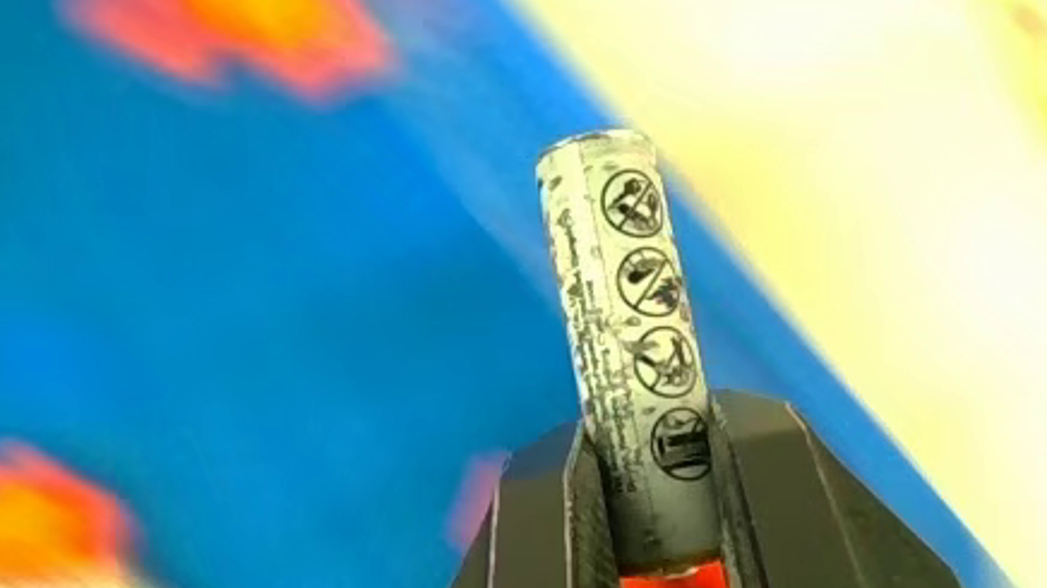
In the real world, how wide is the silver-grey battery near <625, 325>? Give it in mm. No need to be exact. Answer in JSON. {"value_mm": 13}
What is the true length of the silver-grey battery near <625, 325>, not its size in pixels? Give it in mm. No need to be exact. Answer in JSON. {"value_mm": 48}
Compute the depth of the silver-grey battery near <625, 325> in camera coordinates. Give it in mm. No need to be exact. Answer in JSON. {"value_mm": 100}
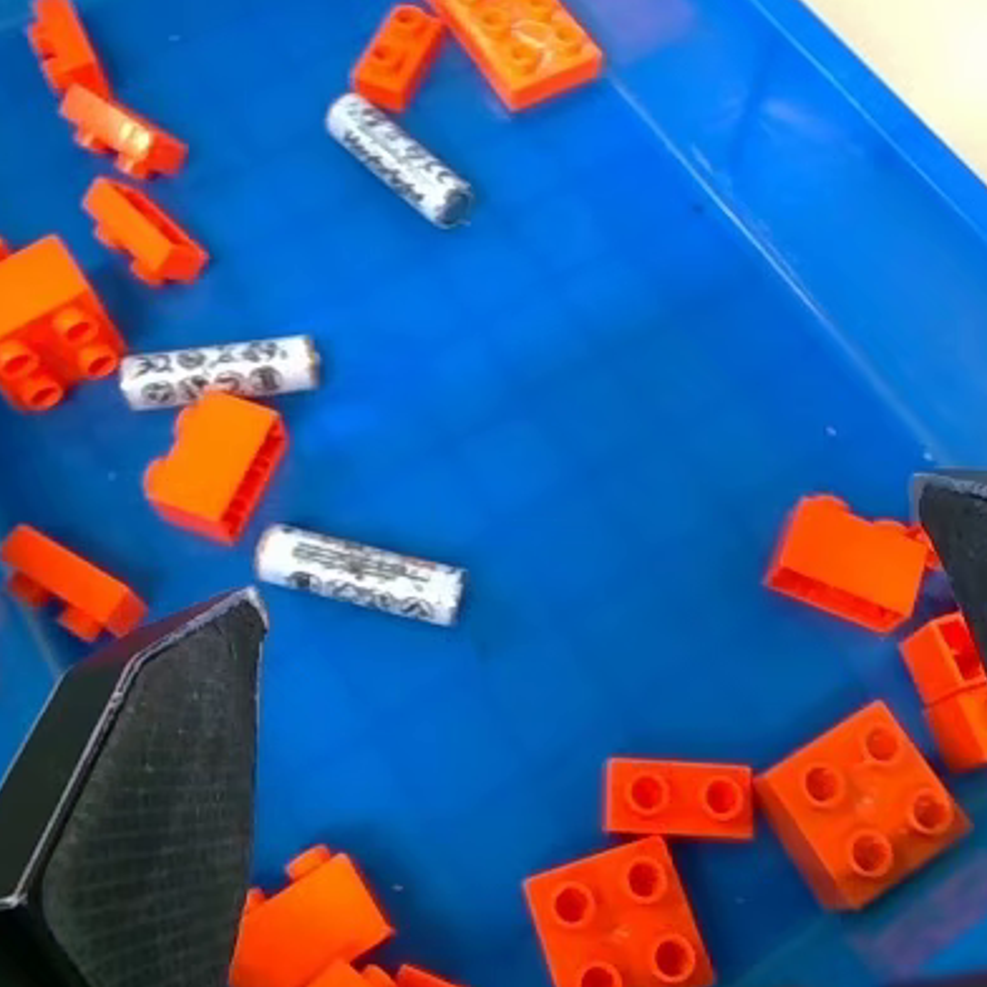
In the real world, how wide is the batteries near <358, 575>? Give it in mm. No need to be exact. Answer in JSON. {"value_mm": 13}
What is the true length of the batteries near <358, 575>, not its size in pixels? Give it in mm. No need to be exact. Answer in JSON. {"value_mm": 45}
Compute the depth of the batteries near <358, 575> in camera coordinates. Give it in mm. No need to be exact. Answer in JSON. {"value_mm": 215}
